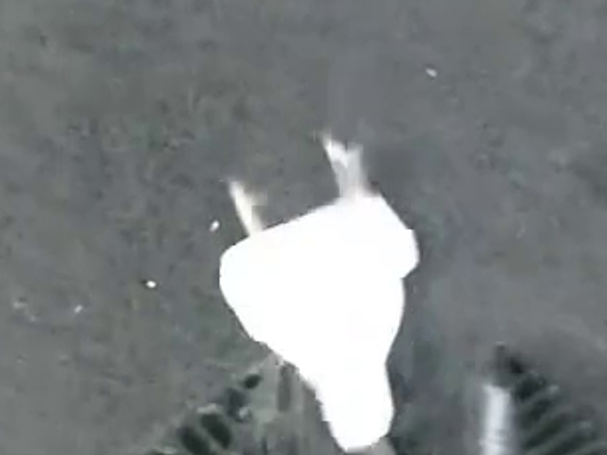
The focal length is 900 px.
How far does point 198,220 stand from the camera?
0.139 m

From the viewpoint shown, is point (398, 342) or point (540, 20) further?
point (398, 342)

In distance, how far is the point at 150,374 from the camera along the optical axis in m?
0.158

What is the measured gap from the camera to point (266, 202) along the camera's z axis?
0.434ft

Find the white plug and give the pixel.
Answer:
[314, 292]

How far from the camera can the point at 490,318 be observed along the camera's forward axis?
5.07 inches

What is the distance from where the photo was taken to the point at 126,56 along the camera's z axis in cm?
12.9

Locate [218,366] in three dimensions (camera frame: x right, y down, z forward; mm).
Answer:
(-14, 23, 152)

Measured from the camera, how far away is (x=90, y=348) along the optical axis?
6.28 inches

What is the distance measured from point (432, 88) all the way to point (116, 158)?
1.97 inches

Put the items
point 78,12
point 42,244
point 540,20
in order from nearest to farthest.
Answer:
point 540,20 → point 78,12 → point 42,244

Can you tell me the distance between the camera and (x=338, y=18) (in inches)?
4.55

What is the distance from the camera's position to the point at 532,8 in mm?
107

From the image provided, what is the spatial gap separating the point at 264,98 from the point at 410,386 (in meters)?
0.050

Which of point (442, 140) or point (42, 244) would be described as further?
point (42, 244)

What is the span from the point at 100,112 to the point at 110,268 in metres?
0.027

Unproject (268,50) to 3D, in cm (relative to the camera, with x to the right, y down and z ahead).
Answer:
(-0.4, -2.3, 12.1)
